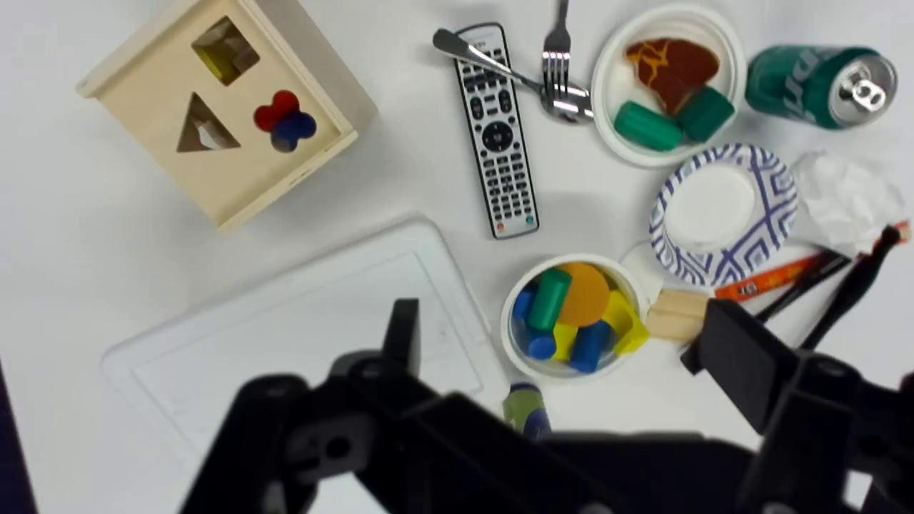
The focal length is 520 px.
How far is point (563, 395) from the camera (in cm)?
64.0
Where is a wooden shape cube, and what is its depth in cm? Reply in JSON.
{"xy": [235, 108], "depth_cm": 38.4}
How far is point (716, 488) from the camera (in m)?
0.084
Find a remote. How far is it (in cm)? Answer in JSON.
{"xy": [498, 161], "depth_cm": 52.3}
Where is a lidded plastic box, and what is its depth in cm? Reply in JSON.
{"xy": [300, 322], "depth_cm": 46.1}
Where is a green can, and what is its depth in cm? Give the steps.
Pixel: (792, 86)
Edges: (819, 126), (822, 46)
Span in pixels = sqrt((822 - 819)^2 + (126 - 46)^2) = 80 px
Real span ≈ 6.6 cm
Distance from the camera = focal length * real span / span in pixels = 520 * 6.6 / 80 = 42.9 cm
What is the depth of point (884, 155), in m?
0.553
